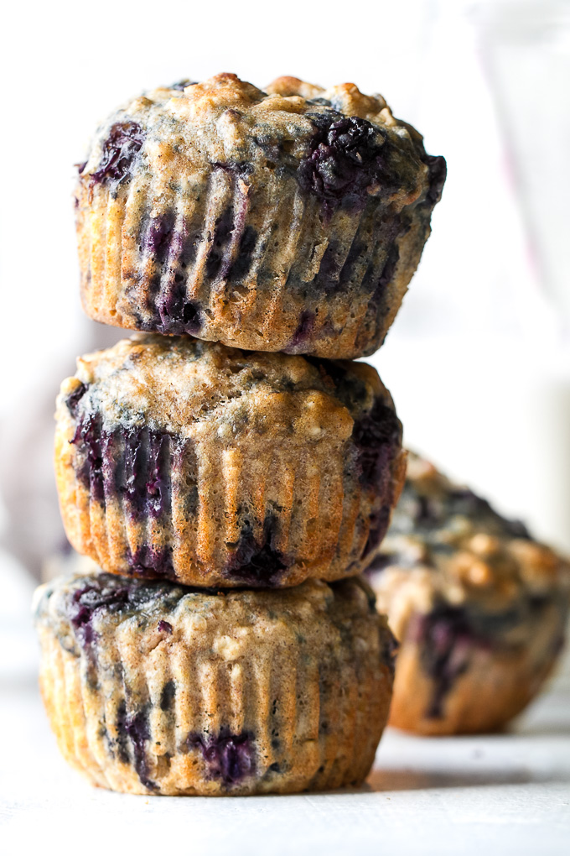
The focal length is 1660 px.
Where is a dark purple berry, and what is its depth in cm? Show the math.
Position in the image: (347, 162)
Edge pixels: (331, 214), (360, 118)
Apparent size = sqrt((360 - 331)^2 + (214 - 118)^2) = 100 px
Actual size: about 1.9 cm
Depth = focal length * actual size / apparent size = 1660 * 1.9 / 100 = 31.5 cm
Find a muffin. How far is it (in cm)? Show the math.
Position in the image: (255, 215)
Edge pixels: (78, 215), (429, 215)
Apparent size = 429 - 78 = 351 px
Actual size: about 6.7 cm
Depth = focal length * actual size / apparent size = 1660 * 6.7 / 351 = 31.7 cm
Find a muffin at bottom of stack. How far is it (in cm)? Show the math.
Position in the image: (215, 683)
Edge pixels: (41, 673), (390, 696)
Apparent size = sqrt((390 - 41)^2 + (696 - 673)^2) = 350 px
Actual size: about 6.9 cm
Depth = focal length * actual size / apparent size = 1660 * 6.9 / 350 = 32.7 cm
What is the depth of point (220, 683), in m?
0.323
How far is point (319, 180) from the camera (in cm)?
31.2
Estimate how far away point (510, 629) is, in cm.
43.2
